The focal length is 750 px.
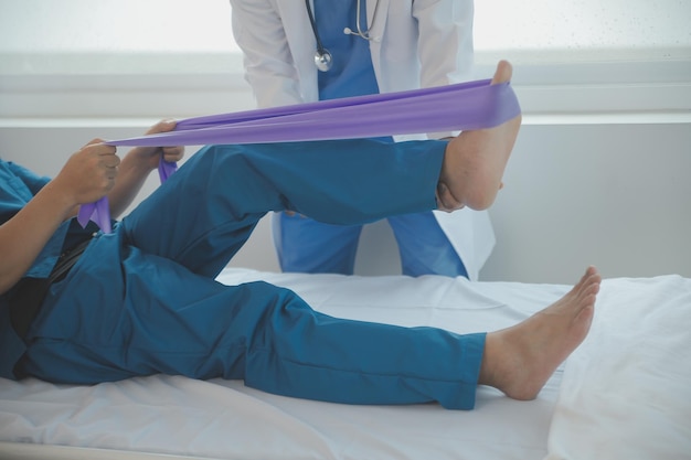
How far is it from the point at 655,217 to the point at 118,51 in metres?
1.83

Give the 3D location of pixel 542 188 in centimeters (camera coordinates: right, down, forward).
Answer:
(56, -12, 213)

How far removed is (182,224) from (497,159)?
62 centimetres

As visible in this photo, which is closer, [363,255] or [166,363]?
[166,363]

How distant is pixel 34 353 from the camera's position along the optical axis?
4.47 ft

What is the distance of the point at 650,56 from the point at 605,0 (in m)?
0.21

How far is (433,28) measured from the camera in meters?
1.62

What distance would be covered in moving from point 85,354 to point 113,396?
4.0 inches

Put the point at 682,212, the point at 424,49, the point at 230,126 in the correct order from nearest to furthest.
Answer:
the point at 230,126 < the point at 424,49 < the point at 682,212

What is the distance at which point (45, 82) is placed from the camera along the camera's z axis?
2656 mm

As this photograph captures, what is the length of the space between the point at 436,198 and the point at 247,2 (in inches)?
32.1

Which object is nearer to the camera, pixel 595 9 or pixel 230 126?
pixel 230 126

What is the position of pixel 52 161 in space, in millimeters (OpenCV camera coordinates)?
(-973, -227, 2480)

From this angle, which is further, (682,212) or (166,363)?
(682,212)

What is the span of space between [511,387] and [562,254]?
102 cm

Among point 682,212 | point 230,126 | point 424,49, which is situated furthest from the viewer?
point 682,212

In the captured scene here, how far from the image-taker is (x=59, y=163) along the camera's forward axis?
247 cm

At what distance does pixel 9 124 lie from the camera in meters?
2.53

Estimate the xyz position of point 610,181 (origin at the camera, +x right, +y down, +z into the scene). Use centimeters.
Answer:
(74, -14, 208)

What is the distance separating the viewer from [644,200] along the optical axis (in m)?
2.06

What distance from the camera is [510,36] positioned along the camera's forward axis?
226 cm

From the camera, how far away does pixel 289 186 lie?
4.32 feet

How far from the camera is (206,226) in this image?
143cm
